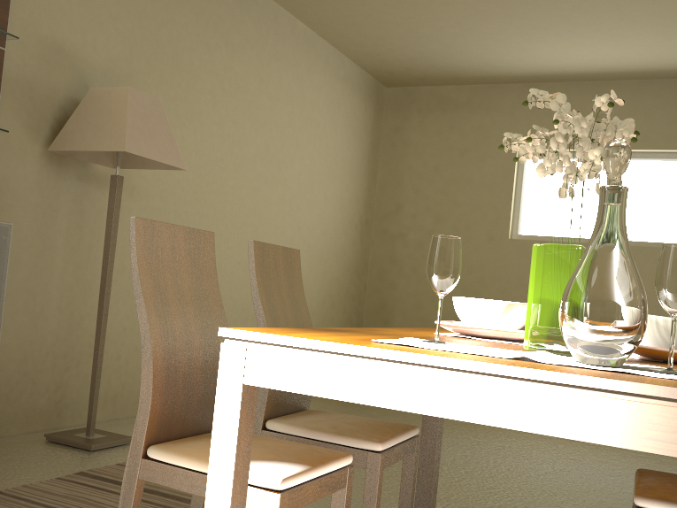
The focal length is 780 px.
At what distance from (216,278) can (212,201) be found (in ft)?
10.4

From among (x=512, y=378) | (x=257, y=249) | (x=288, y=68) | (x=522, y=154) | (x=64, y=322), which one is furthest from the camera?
(x=288, y=68)

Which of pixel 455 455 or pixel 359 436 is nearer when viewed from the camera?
pixel 359 436

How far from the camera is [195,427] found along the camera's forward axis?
6.68 ft

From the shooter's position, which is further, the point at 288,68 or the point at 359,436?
the point at 288,68

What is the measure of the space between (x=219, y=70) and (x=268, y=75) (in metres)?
0.66

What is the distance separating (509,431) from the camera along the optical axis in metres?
5.74

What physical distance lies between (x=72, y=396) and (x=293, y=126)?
117 inches

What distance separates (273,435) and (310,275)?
440 cm

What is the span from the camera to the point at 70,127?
3.86 metres

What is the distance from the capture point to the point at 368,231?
7866 millimetres

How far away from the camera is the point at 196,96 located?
5066 mm

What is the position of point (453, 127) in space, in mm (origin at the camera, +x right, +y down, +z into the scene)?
(1112, -1222, 7700)

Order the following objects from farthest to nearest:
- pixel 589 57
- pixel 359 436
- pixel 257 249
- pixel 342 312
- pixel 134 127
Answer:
pixel 342 312, pixel 589 57, pixel 134 127, pixel 257 249, pixel 359 436

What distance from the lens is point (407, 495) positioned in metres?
2.54

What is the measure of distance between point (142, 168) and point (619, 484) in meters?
3.10

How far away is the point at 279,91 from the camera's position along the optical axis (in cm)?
604

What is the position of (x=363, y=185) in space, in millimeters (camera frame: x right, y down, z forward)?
(238, -666, 7662)

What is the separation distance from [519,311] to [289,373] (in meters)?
0.92

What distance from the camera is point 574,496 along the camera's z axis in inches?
153

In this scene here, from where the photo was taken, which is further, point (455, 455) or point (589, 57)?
point (589, 57)

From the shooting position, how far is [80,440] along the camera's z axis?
12.4 feet

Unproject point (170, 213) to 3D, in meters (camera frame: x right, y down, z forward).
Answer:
(-1.06, -0.25, 4.90)
